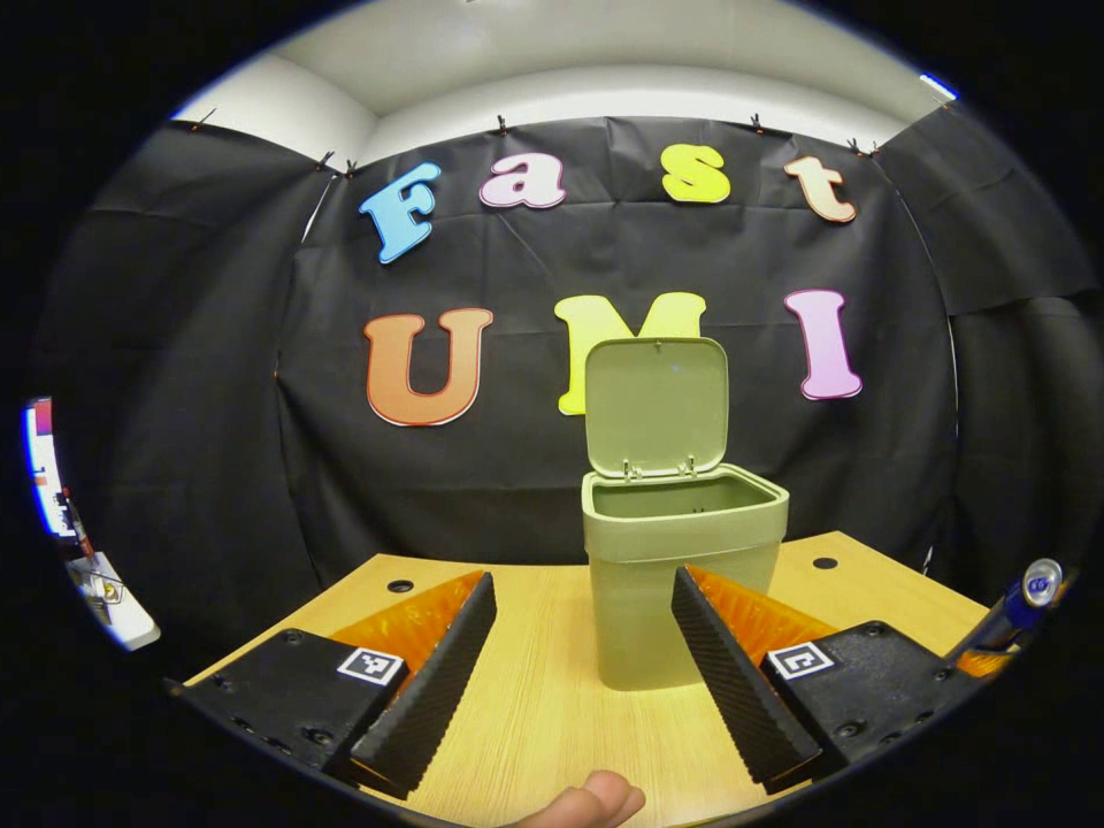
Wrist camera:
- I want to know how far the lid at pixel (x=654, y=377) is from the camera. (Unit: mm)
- 426 millimeters
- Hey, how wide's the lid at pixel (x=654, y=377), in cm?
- 17.6 centimeters
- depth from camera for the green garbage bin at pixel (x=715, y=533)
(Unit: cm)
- 26.6 centimeters
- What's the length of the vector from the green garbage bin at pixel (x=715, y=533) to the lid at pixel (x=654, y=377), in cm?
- 22.7 centimeters
